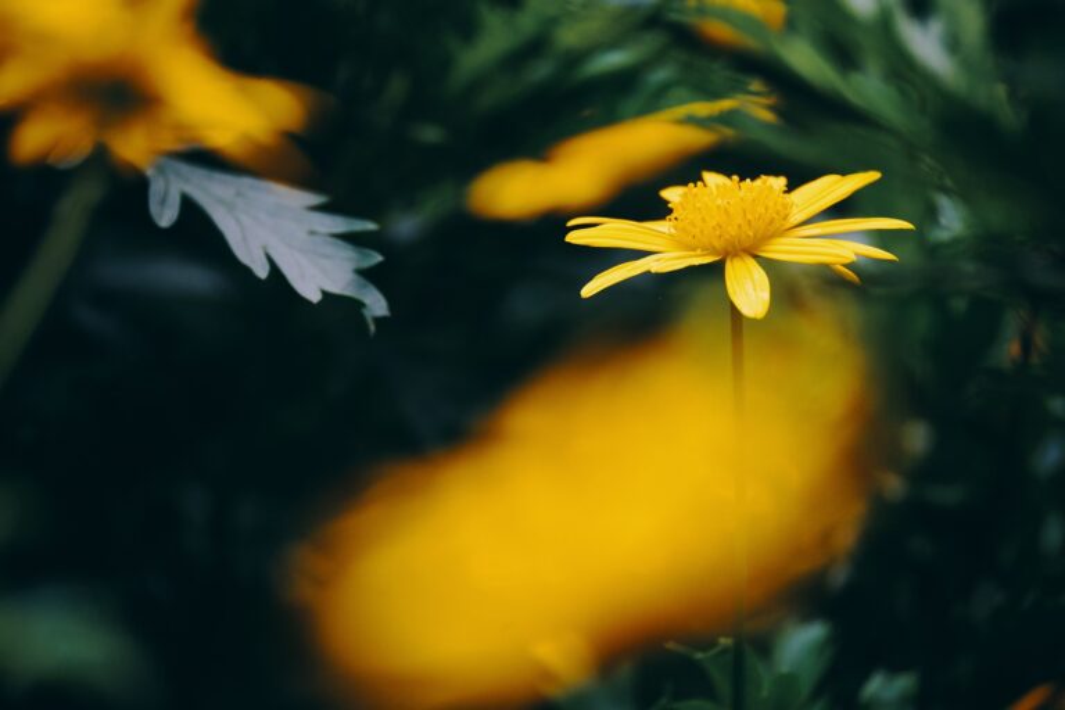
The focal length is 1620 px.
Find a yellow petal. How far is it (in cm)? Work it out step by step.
Position in the image: (846, 226)
Opposite edges: (782, 235), (913, 225)
Size in the image = sqrt((913 - 782)^2 + (235 - 225)^2) = 131 px
Physical size ≈ 1.9 cm
Distance = focal length * physical size / size in the image = 1620 * 1.9 / 131 = 23.5 cm
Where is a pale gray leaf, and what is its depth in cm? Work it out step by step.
Position in the image: (273, 230)
Opposite edges: (151, 167), (387, 305)
Size in the image = sqrt((387 - 151)^2 + (305 - 167)^2) = 273 px
Physical size ≈ 4.1 cm
Distance = focal length * physical size / size in the image = 1620 * 4.1 / 273 = 24.3 cm
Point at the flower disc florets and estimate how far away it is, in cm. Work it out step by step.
Position in the image: (731, 214)
Opposite edges: (670, 223), (791, 204)
Size in the image = sqrt((791 - 670)^2 + (223 - 204)^2) = 122 px
Physical size ≈ 1.8 cm
Distance = focal length * physical size / size in the image = 1620 * 1.8 / 122 = 23.9 cm
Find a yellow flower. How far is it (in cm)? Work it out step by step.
Position in the image: (738, 233)
Opposite edges: (566, 239), (907, 222)
Size in the image = sqrt((907 - 566)^2 + (239 - 222)^2) = 341 px
Physical size ≈ 5.1 cm
Distance = focal length * physical size / size in the image = 1620 * 5.1 / 341 = 24.2 cm
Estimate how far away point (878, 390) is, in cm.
36.5
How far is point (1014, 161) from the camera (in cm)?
30.3
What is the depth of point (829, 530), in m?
0.356
